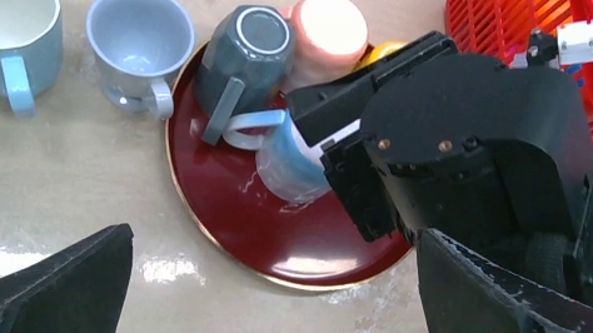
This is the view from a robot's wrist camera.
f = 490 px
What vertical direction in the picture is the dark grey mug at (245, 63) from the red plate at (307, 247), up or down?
up
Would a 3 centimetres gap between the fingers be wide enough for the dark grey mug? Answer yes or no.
no
